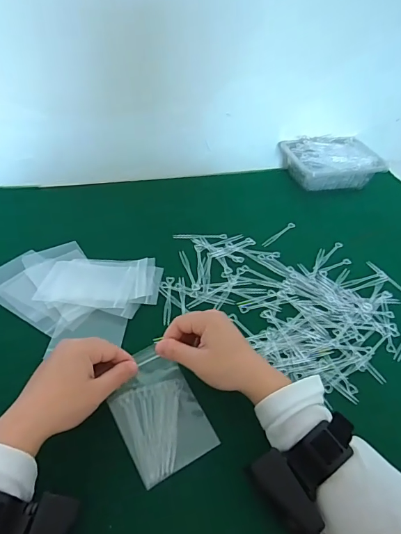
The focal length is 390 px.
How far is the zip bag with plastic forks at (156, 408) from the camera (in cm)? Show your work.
Endpoints: (133, 355), (192, 462)
Actual size ~ 12.2 cm
Size in pixels = sqrt((192 - 133)**2 + (462 - 355)**2) = 122 px
Depth = focal length * actual size / size in pixels = 390 * 12.2 / 122 = 39.0 cm
